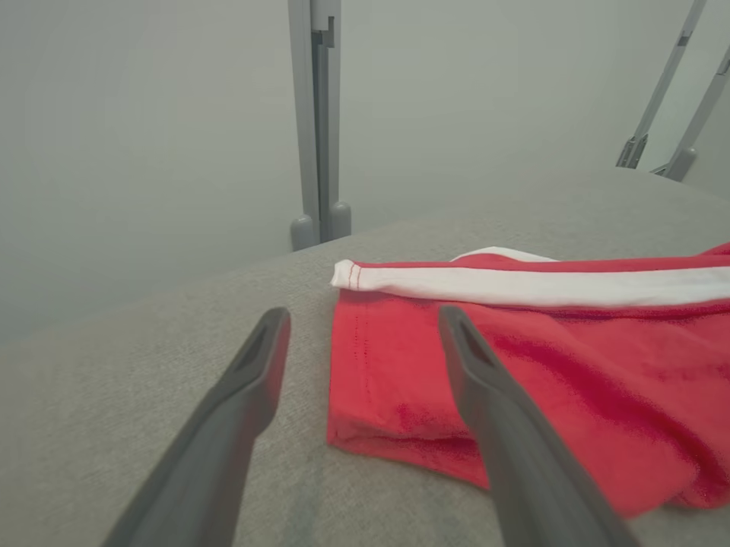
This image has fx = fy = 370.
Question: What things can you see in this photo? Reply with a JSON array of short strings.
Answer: ["red cloth with white trim", "grey surface", "two dark gripper fingers", "grey metal posts", "pale grey panels"]

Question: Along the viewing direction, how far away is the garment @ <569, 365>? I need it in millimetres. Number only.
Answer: 170

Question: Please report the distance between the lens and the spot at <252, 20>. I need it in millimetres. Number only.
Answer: 434

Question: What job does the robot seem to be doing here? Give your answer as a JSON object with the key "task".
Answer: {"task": "handling or folding a red cloth item"}

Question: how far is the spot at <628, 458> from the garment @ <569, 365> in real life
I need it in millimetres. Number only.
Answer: 44

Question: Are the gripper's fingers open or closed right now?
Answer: The gripper's fingers are open, with a gap between them.

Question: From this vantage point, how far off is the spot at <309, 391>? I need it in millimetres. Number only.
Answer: 193

